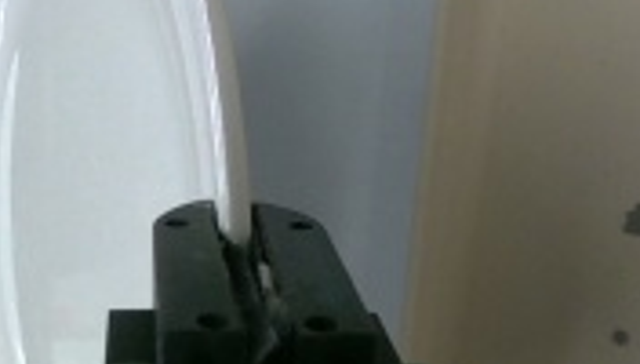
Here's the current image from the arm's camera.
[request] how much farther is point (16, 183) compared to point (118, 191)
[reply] The offset in depth of point (16, 183) relative to point (118, 191) is 1 inch.
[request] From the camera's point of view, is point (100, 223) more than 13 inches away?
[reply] nope
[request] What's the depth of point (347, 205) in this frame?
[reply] Along the camera's viewing axis, point (347, 205) is 8 inches out.
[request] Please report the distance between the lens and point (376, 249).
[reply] In camera coordinates, point (376, 249) has a depth of 8 inches.
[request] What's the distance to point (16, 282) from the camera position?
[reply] The camera depth at point (16, 282) is 9 inches.
